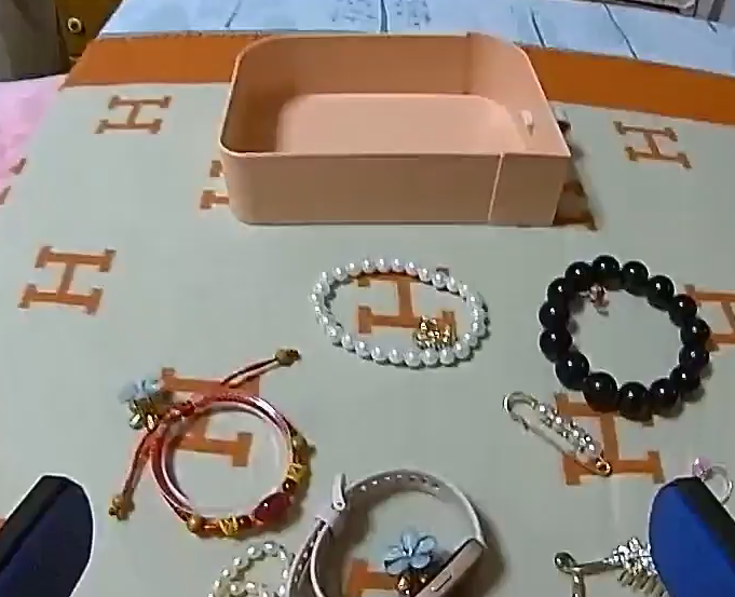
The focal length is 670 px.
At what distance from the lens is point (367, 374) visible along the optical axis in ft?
0.946

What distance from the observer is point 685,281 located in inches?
12.89

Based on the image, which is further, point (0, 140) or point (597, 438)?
point (0, 140)

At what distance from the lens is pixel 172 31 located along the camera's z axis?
49.9cm

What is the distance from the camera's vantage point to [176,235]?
343 mm

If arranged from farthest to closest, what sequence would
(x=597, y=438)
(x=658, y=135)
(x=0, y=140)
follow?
1. (x=0, y=140)
2. (x=658, y=135)
3. (x=597, y=438)

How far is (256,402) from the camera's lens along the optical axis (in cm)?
27.3

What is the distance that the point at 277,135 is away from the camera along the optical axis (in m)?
0.398

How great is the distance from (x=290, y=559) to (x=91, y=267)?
188 millimetres

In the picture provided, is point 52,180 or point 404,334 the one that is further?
point 52,180

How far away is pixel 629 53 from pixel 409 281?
0.324 m

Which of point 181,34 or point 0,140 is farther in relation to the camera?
point 0,140

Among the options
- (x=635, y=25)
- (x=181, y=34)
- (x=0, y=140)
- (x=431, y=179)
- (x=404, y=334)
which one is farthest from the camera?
(x=0, y=140)

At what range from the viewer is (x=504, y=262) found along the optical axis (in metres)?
0.334

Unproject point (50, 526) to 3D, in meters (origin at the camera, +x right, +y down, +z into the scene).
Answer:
(-0.050, 0.036, 0.091)

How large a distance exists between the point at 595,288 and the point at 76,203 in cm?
29.0

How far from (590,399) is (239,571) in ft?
0.532

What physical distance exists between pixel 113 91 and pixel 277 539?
0.346 m

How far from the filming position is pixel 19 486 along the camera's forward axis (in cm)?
24.6

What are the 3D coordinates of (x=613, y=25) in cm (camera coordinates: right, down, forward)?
(22.0, -24.4, 53.0)

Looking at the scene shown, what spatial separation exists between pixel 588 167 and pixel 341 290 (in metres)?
0.179

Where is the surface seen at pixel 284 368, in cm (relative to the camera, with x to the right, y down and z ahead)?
(-3.6, 3.1, 29.0)

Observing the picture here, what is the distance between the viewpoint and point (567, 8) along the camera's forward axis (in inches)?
21.63
